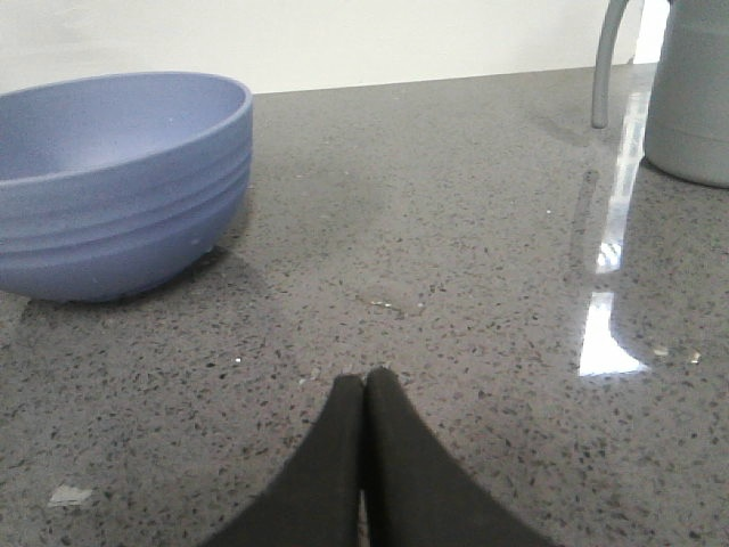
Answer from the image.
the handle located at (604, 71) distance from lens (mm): 328
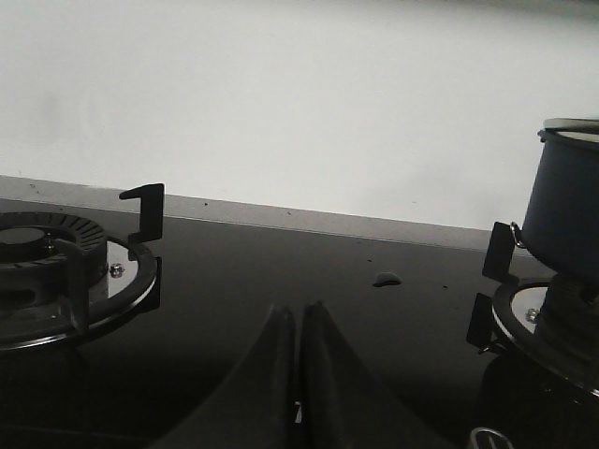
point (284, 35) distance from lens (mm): 525
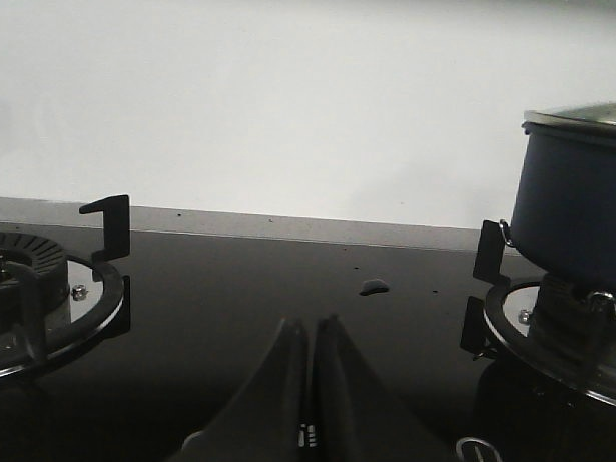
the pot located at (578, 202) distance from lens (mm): 278
